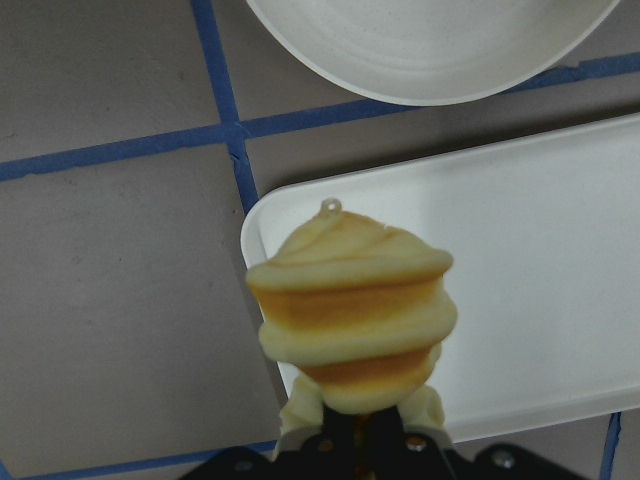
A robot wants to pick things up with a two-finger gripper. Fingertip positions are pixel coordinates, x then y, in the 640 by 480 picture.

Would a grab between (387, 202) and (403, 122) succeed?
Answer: Yes

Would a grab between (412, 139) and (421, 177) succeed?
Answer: Yes

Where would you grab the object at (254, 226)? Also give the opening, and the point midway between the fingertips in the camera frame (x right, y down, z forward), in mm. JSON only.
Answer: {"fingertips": [[406, 135], [421, 182]], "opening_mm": 29, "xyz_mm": [51, -45, 259]}

